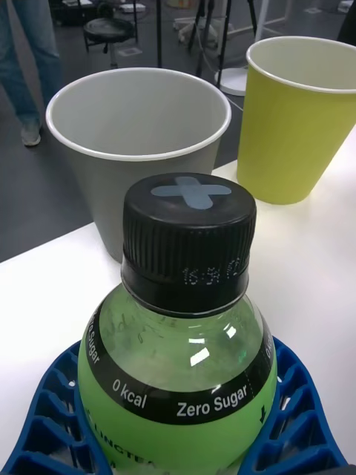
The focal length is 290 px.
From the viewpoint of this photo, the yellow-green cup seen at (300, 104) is 39.7 cm away.
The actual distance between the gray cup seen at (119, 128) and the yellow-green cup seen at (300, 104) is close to 25.9 cm.
